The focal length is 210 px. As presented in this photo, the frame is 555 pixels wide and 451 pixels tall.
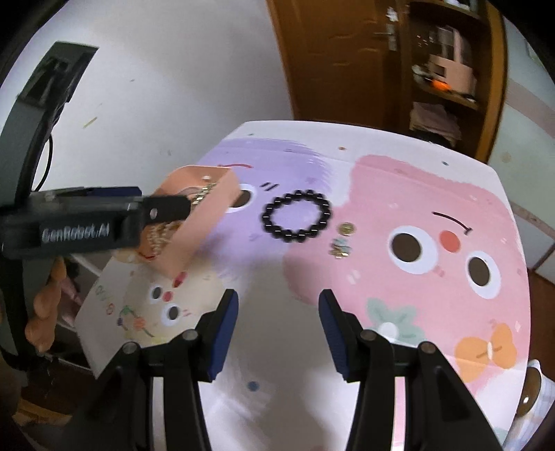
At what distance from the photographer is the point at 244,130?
1.611ft

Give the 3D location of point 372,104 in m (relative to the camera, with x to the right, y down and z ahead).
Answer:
(0.653, -0.932, 1.152)

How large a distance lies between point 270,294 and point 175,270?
0.419 ft

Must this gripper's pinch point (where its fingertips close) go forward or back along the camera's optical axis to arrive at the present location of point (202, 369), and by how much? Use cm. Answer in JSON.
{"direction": "back", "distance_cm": 6.6}

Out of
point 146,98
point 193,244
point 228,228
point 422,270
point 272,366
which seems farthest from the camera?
point 146,98

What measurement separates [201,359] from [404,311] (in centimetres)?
18.9

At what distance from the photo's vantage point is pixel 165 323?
214mm

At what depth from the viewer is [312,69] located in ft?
3.737

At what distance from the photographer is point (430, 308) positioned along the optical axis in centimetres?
16.8

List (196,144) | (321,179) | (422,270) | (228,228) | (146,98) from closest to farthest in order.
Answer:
(422,270), (228,228), (321,179), (146,98), (196,144)

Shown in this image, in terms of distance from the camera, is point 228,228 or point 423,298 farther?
point 228,228

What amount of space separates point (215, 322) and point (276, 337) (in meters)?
0.119

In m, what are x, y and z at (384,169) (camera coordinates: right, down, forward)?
(0.174, -0.114, 0.304)

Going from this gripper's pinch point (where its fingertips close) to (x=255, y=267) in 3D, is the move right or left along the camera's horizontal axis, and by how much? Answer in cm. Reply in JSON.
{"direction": "left", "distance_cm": 2.7}

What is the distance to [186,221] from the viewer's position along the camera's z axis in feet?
0.799

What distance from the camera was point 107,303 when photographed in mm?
246

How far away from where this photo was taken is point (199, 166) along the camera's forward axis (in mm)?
321

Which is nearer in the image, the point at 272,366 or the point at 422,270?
the point at 272,366

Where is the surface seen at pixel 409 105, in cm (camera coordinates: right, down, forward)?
(85.2, -86.8, 97.8)

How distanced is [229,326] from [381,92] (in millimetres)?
1561

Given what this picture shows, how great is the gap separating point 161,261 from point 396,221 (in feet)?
0.962

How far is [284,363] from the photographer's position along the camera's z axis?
0.171 meters

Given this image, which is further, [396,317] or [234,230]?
[234,230]

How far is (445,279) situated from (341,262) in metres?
0.127

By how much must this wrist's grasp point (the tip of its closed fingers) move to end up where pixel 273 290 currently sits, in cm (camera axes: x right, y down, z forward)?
(-0.6, 1.8, 8.9)

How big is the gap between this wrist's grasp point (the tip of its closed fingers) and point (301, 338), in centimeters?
8.1

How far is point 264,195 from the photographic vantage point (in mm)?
313
